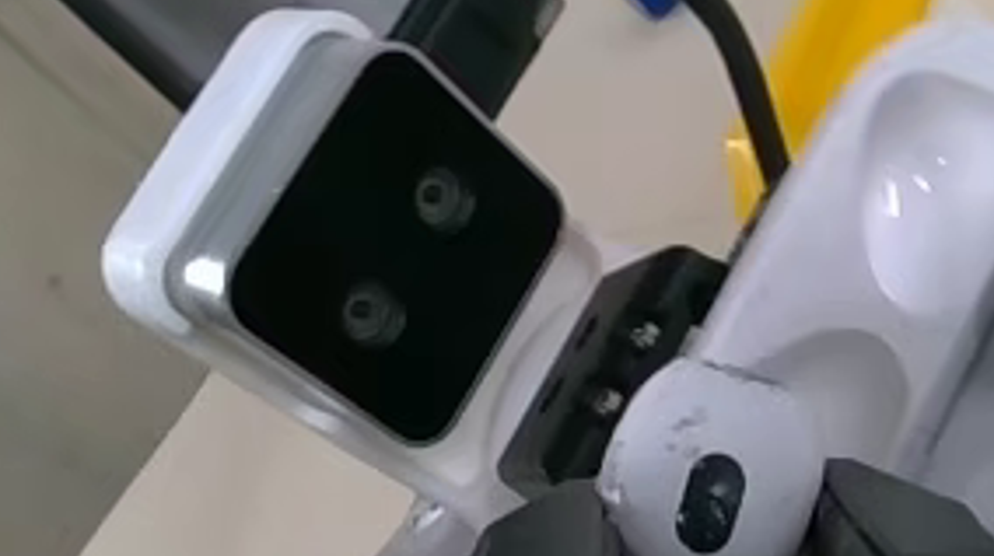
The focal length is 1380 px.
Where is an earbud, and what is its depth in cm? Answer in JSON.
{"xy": [708, 480], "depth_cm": 9.9}
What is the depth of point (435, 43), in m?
0.212
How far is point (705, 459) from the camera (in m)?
0.099
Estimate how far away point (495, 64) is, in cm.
21.9
